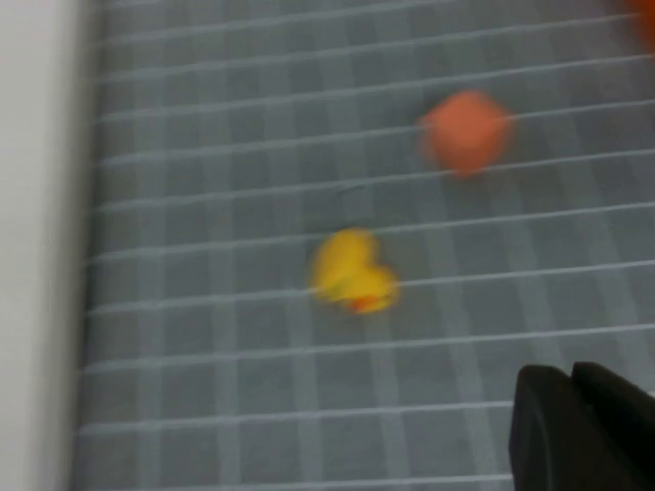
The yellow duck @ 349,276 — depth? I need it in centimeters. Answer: Looks like 37.1 cm.
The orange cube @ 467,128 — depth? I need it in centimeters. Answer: Looks like 40.7 cm.
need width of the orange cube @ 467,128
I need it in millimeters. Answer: I'd say 62 mm.
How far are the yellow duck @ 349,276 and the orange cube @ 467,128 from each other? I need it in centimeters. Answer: approx 13.0 cm
